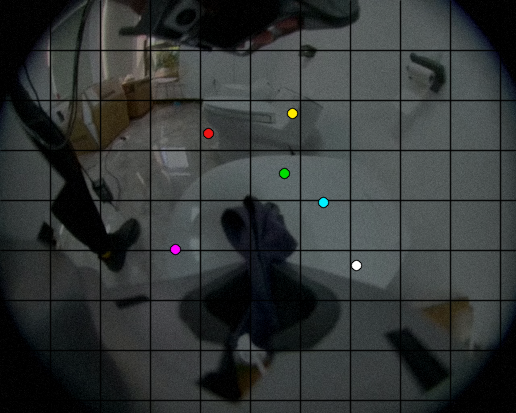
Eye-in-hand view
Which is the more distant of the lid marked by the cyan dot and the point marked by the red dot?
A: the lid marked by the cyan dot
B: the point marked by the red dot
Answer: B: the point marked by the red dot
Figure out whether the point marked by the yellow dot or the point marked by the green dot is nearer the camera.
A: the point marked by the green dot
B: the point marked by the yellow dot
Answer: A: the point marked by the green dot
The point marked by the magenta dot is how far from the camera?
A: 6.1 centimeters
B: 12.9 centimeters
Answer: B: 12.9 centimeters
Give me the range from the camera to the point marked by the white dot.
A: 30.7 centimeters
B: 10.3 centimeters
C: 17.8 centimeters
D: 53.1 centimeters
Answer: C: 17.8 centimeters
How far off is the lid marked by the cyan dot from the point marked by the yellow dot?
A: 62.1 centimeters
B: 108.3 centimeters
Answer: A: 62.1 centimeters
